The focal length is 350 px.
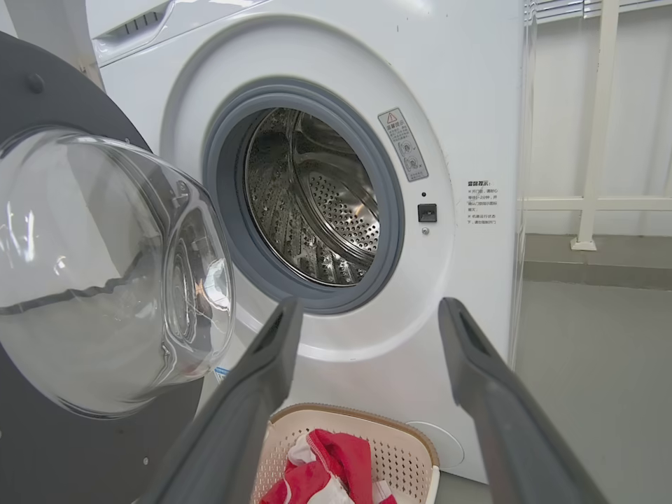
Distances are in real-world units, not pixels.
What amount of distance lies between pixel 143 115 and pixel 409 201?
0.421 metres

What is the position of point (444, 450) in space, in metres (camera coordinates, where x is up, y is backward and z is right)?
(-0.299, -0.506, 0.163)

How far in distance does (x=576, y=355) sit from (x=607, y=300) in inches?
10.49

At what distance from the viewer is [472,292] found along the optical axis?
1.263 feet

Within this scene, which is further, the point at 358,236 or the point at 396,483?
the point at 358,236

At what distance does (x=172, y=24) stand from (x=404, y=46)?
31.5cm

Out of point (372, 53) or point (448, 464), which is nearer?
point (372, 53)

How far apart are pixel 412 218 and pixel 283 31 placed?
10.09 inches

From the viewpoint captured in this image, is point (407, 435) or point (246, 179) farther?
point (246, 179)

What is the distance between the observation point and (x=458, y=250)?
0.374 meters

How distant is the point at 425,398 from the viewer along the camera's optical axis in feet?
1.586

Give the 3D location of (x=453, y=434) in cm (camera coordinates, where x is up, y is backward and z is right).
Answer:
(-26.3, -48.5, 17.0)

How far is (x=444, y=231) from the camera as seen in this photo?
0.392 meters

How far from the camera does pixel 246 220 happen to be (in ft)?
1.991

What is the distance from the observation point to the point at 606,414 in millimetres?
580

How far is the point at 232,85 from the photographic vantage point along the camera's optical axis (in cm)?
44.7

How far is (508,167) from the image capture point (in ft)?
1.042

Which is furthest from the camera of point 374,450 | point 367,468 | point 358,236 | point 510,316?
point 358,236

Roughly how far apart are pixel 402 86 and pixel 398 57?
0.027 metres

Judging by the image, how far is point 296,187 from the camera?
0.779 m

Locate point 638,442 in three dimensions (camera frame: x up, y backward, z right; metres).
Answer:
(-0.318, -0.522, 0.501)

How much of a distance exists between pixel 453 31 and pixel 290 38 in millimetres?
182

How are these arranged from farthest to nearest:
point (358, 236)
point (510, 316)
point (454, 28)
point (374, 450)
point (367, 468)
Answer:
point (358, 236) → point (374, 450) → point (367, 468) → point (510, 316) → point (454, 28)
